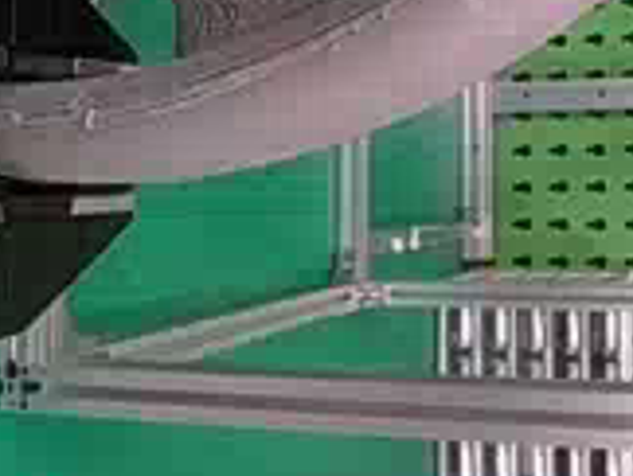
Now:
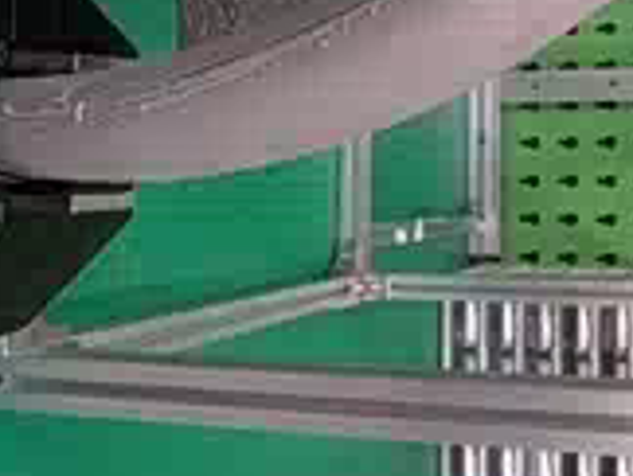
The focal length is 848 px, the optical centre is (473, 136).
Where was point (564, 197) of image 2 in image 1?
[555, 202]
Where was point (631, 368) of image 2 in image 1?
[620, 367]
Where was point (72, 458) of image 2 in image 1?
[99, 458]
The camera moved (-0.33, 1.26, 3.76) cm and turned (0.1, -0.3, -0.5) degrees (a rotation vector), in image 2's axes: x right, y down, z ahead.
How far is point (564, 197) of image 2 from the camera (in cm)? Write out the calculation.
Match in image 1: (555, 202)
Lens distortion: small
Without the rotation = (555, 202) rotated by (-0.1, 0.3, 0.5) degrees = (559, 204)
Parallax in y = 204 − 197 = 7 px, too small to triangulate
Estimated depth ≈ 110.5 cm
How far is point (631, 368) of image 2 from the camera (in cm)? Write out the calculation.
Match in image 1: (620, 367)
Lens distortion: small
Without the rotation = (620, 367) rotated by (-0.1, 0.3, 0.5) degrees = (623, 370)
Parallax in x = 623 − 631 = -8 px, too small to triangulate
Estimated depth ≈ 93.2 cm
